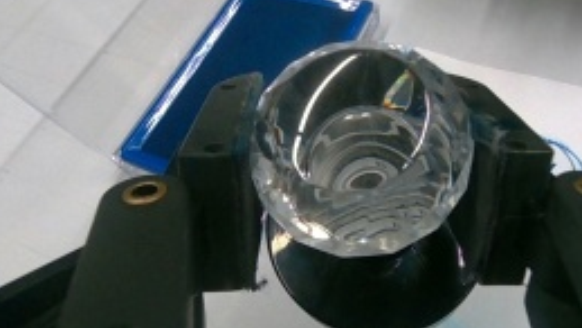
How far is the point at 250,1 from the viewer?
0.927ft

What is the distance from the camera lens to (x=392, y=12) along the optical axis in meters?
0.276

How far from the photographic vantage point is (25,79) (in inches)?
8.72

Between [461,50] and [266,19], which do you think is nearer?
[461,50]

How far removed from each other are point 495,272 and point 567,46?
20.2 cm

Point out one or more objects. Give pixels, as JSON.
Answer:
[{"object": "stamp", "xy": [362, 160]}]

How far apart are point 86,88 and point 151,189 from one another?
0.216 metres

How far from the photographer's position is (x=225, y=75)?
0.846 ft

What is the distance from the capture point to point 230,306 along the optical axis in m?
0.212

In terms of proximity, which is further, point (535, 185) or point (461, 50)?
point (461, 50)

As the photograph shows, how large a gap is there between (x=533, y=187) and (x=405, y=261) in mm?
31

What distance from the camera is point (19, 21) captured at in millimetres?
215

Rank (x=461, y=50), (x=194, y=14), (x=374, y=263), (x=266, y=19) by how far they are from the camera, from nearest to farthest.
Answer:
(x=374, y=263) → (x=461, y=50) → (x=266, y=19) → (x=194, y=14)

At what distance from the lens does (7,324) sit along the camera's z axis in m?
0.069

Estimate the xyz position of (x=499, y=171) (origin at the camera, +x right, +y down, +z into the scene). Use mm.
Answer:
(34, 1, 76)

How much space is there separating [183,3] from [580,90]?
0.735 feet

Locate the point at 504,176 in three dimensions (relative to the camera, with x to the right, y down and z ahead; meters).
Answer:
(0.034, 0.002, 0.076)

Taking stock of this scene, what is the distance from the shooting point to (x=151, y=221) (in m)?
0.072
